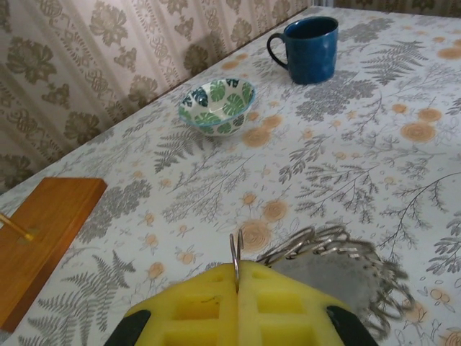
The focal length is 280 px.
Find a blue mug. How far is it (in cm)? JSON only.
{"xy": [310, 39], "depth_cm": 43.4}
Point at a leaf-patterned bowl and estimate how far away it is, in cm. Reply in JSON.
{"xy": [215, 108], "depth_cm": 48.4}
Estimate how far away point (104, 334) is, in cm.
28.1
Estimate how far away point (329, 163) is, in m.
0.37
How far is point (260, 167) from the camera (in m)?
0.39
